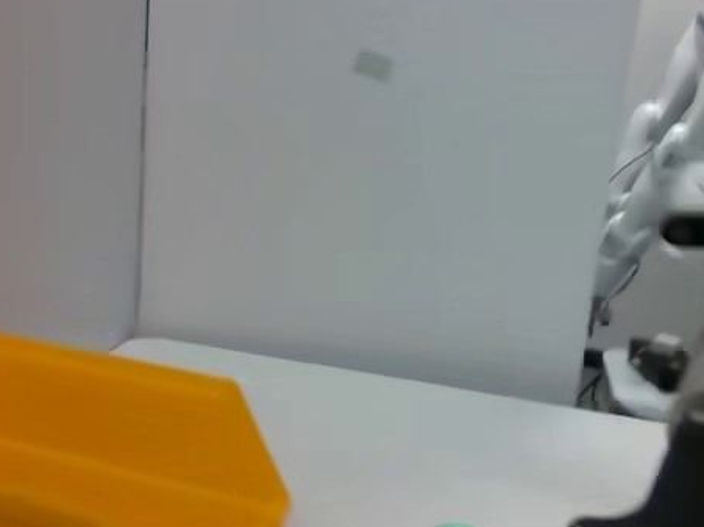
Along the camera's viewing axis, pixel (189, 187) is 83.1 cm out.
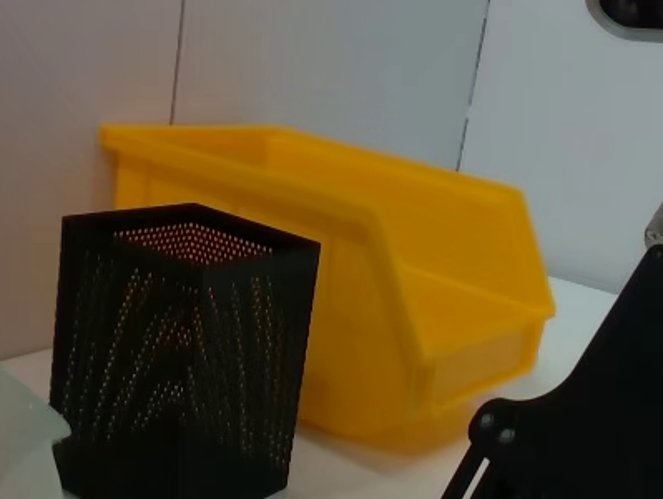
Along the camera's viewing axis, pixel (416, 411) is 45.7 cm out.
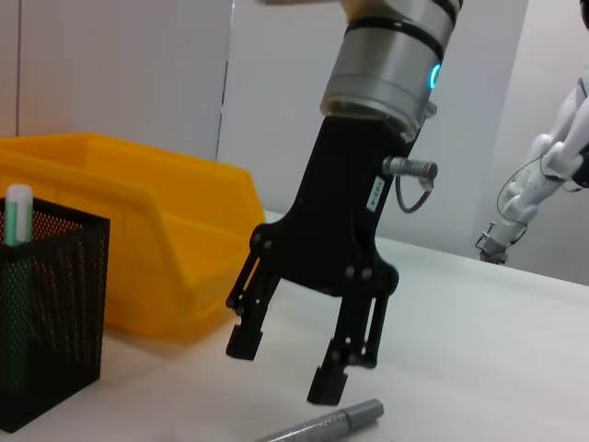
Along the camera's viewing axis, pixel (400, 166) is 28.9 cm out.
